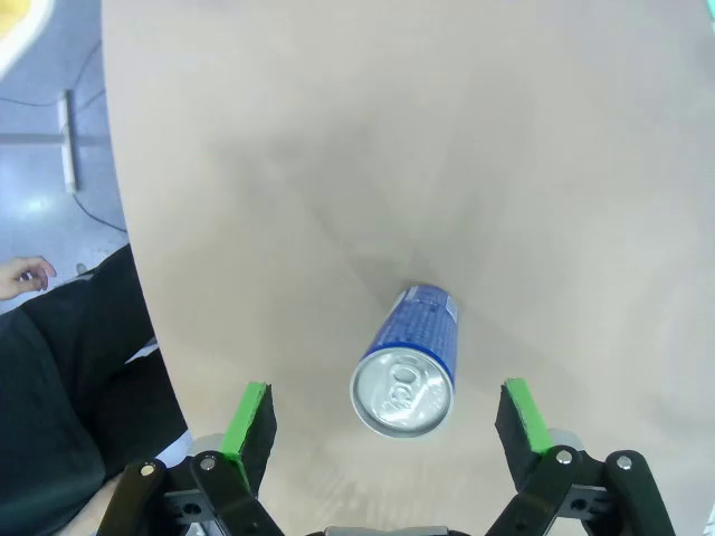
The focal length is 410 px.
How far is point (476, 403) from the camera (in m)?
0.318
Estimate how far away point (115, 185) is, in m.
1.422
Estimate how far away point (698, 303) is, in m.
0.253
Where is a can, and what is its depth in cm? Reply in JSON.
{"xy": [403, 376], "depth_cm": 19.3}
